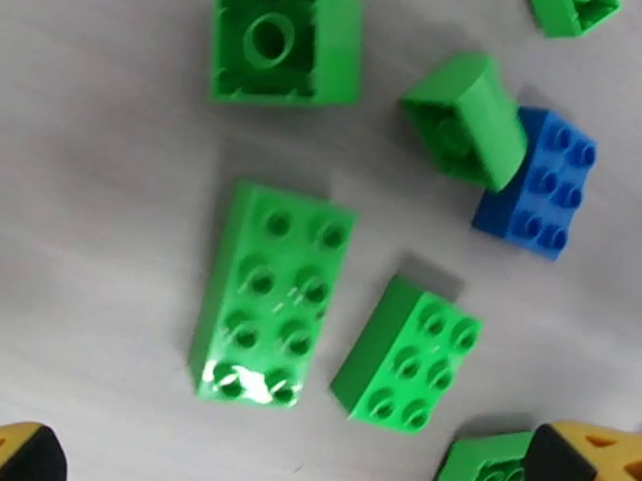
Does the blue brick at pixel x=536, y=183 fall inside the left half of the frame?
no
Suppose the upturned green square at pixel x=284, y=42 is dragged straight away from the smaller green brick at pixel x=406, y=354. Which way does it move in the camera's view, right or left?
left
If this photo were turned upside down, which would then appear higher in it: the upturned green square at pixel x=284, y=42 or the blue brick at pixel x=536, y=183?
the blue brick
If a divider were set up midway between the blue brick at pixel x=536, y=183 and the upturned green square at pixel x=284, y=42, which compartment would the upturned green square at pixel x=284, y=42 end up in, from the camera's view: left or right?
left
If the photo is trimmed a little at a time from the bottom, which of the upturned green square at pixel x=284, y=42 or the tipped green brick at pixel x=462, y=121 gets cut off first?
the tipped green brick
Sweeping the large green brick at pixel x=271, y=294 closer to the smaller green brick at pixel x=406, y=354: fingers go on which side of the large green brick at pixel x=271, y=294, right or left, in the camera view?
left
